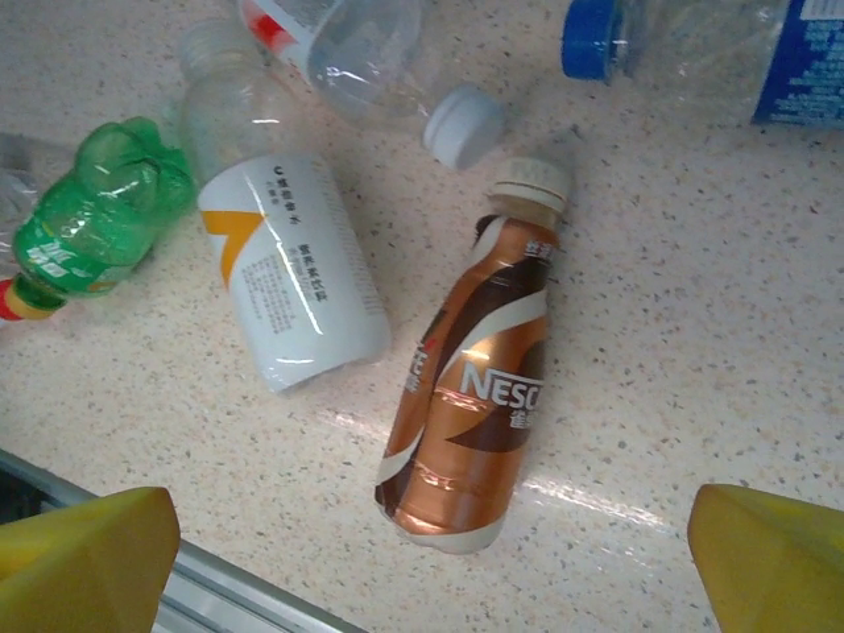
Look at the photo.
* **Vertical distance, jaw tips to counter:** 16.1 cm
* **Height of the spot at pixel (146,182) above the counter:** 4.2 cm
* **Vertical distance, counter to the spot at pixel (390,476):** 5.6 cm
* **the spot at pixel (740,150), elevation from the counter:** 0.0 cm
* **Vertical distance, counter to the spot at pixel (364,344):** 4.8 cm
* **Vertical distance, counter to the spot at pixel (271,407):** 0.0 cm
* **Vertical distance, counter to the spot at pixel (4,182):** 4.2 cm
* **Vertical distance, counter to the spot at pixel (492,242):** 3.6 cm
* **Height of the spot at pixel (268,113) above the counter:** 3.8 cm
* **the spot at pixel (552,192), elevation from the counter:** 2.1 cm
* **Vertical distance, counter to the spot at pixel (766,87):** 4.4 cm
